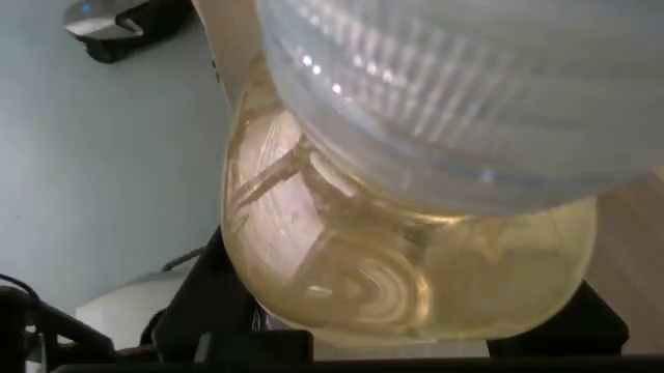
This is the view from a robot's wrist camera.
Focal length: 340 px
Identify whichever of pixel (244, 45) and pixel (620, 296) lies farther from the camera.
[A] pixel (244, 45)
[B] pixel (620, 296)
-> A
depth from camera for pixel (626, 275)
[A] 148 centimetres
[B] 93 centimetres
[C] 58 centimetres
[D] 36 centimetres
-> D
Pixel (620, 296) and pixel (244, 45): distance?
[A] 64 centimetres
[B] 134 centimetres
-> A
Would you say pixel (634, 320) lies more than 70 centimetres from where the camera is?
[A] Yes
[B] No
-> B
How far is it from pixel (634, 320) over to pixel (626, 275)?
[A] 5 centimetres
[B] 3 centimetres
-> A
